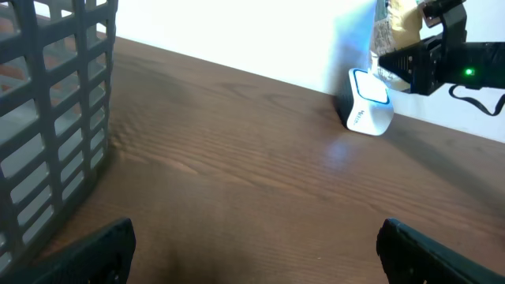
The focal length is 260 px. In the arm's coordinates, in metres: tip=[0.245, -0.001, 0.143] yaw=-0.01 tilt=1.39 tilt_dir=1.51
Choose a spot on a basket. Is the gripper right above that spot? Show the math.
Basket: pixel (71, 28)
Spot straight below the gripper: below the picture
Gap right in the picture ≈ -0.107 m
Gap up in the picture ≈ 0.088 m
Picture right, in the arm's axes = (cos(yaw), sin(yaw)) = (cos(-0.01), sin(-0.01)) = (1.000, -0.010)
Picture up, in the arm's axes = (-sin(yaw), cos(yaw)) = (0.010, 1.000)
Move = gap right × picture right + gap up × picture up = -0.107 × (1.000, -0.010) + 0.088 × (0.010, 1.000) = (-0.106, 0.089) m
Goal = tip + move = (0.245, -0.001) + (-0.106, 0.089) = (0.139, 0.088) m
Distance to move = √((-0.106)² + 0.089²) = 0.138 m
Lined up (within 0.02 m)? 0.138 ≥ 0.02, so no
